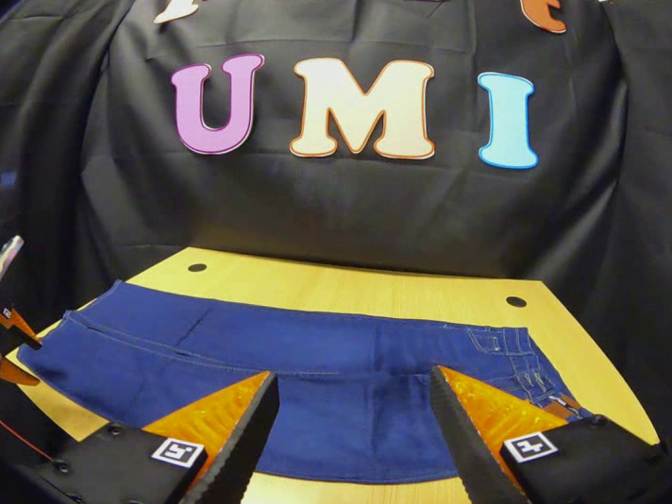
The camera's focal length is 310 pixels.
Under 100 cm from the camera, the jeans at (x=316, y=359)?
yes
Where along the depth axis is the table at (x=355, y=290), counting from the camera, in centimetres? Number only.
70
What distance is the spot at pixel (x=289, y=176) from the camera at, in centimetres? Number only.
75
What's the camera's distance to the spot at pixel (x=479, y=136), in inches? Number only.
25
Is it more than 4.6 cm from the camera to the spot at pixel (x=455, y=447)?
yes
